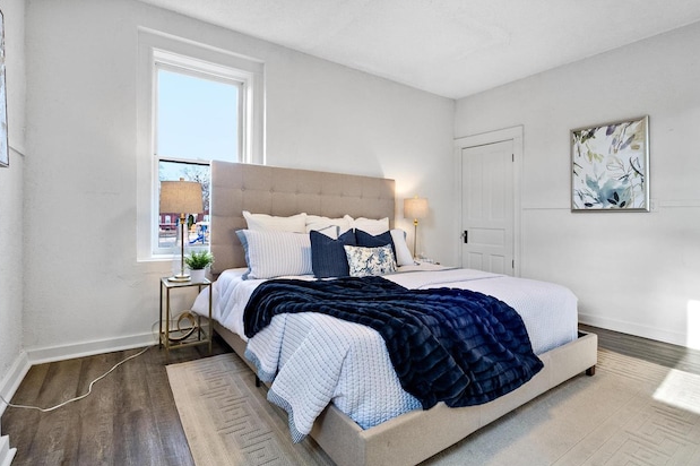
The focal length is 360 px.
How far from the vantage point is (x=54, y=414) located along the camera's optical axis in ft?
6.30

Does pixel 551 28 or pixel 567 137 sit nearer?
pixel 551 28

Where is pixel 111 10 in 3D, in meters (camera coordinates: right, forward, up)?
(-1.87, 2.79, 1.74)

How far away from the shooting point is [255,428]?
183 cm

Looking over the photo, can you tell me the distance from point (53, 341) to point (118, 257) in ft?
2.36

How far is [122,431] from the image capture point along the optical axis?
179 cm

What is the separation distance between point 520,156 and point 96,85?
4.34 m

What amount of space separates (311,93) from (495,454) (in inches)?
137

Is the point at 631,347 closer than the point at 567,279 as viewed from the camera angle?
Yes

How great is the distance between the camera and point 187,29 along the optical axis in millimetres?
3105

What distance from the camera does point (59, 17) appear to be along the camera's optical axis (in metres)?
2.61

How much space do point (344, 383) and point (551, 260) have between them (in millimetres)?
3553

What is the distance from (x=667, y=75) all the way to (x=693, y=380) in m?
2.61

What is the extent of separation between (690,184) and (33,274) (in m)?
5.29

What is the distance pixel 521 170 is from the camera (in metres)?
4.35

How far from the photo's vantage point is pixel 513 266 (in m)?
4.43

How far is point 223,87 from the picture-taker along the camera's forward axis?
138 inches

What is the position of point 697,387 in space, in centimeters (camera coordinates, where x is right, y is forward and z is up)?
(227, 235, -101)

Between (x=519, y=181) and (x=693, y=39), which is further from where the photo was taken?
(x=519, y=181)

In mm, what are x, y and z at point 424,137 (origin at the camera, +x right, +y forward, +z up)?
(1002, 4794, 1284)

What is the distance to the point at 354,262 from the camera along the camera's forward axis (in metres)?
2.80

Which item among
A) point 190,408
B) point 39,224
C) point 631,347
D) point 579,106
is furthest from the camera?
point 579,106

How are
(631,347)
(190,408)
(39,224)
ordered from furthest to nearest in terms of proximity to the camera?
(631,347), (39,224), (190,408)
